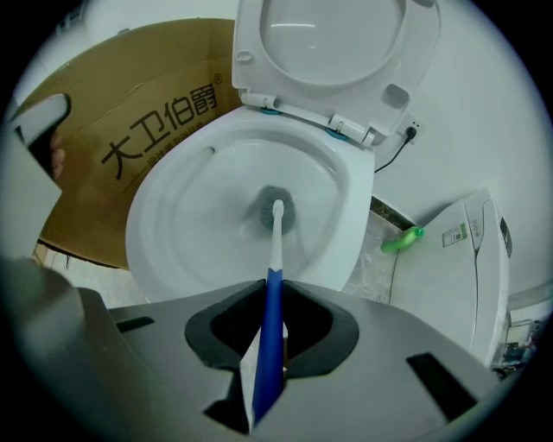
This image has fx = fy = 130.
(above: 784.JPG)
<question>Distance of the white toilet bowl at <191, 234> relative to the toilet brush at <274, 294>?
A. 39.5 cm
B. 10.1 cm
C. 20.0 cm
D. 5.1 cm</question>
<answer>C</answer>
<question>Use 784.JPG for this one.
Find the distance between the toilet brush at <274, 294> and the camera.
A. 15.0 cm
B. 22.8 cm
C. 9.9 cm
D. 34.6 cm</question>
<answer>C</answer>
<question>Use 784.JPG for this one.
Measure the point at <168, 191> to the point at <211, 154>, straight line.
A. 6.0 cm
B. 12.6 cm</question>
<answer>B</answer>
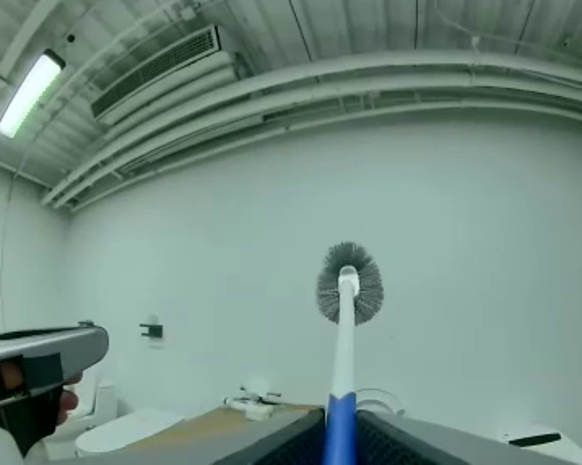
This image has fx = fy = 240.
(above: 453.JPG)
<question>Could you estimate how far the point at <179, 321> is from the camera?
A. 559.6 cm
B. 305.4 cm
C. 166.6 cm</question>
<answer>C</answer>
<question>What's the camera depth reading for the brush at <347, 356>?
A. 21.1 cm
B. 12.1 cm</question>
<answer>B</answer>
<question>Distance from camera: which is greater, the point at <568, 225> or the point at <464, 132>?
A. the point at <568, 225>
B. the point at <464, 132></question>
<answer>B</answer>
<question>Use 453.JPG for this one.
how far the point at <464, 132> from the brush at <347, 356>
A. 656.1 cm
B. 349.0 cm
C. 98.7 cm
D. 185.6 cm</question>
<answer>D</answer>
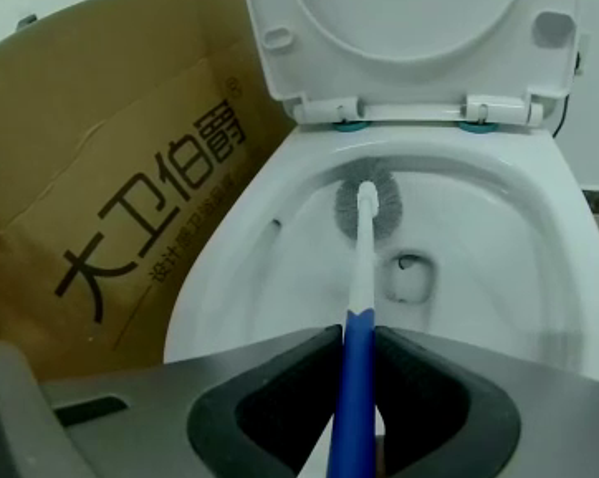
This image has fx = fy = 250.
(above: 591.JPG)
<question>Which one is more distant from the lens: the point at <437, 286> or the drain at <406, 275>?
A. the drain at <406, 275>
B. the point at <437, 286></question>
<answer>A</answer>
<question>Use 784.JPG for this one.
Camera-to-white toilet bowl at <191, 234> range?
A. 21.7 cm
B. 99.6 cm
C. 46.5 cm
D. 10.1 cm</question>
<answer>A</answer>
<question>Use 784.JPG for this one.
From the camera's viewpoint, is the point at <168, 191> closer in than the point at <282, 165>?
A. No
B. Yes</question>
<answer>B</answer>
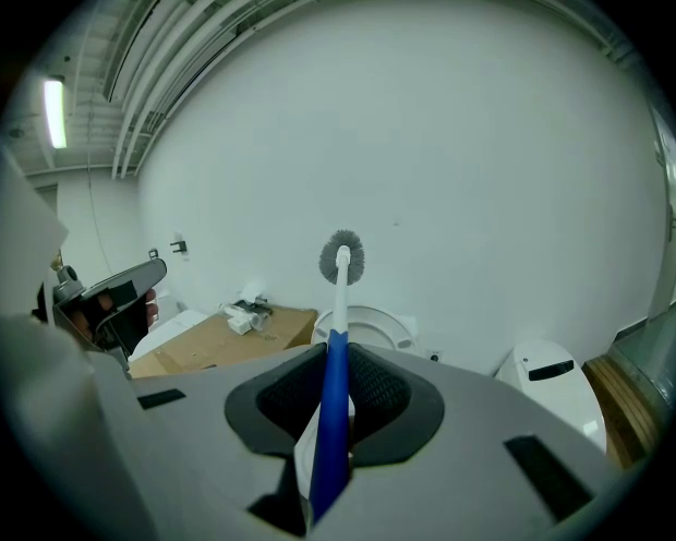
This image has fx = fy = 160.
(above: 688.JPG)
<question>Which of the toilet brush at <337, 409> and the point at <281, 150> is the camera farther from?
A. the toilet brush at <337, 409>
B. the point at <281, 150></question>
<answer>B</answer>
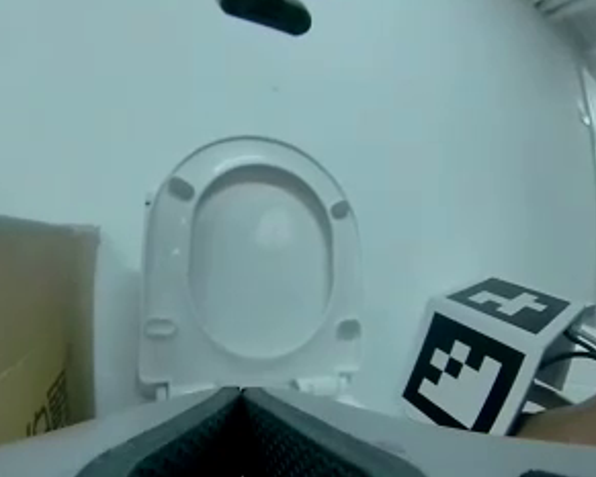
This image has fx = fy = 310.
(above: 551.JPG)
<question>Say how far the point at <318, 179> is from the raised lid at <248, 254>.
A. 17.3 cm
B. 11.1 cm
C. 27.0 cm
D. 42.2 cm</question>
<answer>A</answer>
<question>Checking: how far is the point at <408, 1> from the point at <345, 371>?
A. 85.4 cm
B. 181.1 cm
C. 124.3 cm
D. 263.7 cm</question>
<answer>C</answer>
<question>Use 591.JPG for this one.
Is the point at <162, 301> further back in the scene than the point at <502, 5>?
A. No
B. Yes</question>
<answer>B</answer>
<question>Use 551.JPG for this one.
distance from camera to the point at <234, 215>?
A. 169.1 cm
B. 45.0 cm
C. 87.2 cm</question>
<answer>B</answer>
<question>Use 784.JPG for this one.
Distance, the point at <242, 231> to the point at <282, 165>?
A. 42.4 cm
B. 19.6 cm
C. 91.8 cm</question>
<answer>B</answer>
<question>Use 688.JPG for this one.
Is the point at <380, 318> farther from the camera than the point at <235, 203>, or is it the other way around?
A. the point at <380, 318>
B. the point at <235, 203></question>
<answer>B</answer>
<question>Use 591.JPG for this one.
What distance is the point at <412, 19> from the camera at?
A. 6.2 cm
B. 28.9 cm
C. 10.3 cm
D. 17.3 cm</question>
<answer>D</answer>
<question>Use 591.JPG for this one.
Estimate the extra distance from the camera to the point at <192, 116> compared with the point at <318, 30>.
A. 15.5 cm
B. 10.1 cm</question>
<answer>B</answer>
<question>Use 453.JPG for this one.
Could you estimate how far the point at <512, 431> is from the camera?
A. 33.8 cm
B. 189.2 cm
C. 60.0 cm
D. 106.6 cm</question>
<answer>C</answer>
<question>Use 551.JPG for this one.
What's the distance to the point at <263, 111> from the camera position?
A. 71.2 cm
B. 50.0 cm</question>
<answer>A</answer>
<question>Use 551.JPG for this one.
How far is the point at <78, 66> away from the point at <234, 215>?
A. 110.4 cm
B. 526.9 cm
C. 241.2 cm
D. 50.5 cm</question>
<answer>D</answer>
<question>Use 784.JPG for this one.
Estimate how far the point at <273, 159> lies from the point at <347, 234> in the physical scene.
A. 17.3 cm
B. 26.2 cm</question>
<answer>B</answer>
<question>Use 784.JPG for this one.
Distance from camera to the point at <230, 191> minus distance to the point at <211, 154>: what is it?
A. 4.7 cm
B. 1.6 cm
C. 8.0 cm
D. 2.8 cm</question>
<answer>A</answer>
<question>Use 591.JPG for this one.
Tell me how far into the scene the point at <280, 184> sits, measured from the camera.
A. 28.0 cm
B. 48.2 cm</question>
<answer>A</answer>
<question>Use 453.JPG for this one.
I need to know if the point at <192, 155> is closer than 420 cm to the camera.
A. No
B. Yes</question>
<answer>B</answer>
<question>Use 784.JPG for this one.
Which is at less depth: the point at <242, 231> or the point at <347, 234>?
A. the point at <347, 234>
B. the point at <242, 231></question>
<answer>A</answer>
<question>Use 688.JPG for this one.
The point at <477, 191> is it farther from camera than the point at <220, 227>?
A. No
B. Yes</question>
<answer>A</answer>
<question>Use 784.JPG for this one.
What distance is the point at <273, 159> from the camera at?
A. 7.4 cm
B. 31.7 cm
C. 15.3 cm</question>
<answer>B</answer>
